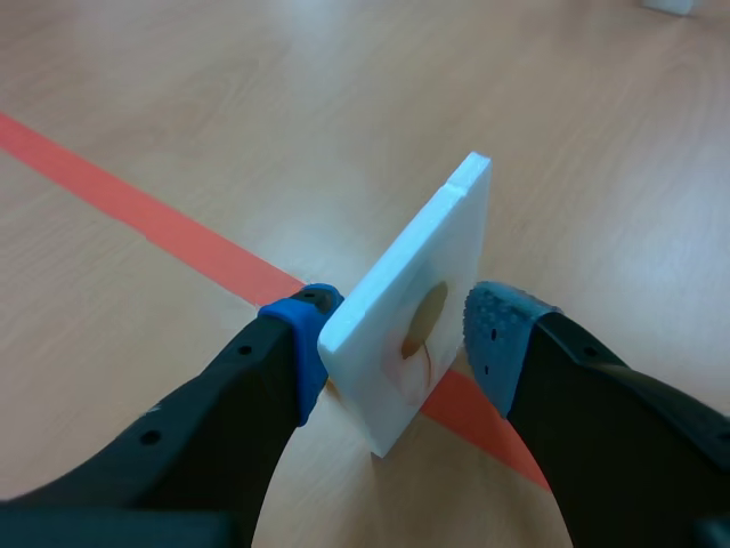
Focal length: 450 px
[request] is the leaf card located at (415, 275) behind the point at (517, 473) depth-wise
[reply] no
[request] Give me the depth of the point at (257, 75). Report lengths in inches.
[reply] Its depth is about 10.1 inches.
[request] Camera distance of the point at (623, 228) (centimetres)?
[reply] Somewhere near 17.9 centimetres.
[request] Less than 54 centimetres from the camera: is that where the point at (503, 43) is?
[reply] yes
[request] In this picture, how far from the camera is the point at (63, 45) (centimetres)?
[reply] I'd estimate 29.5 centimetres.
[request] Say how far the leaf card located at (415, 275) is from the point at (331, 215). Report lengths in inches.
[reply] Just about 3.9 inches.
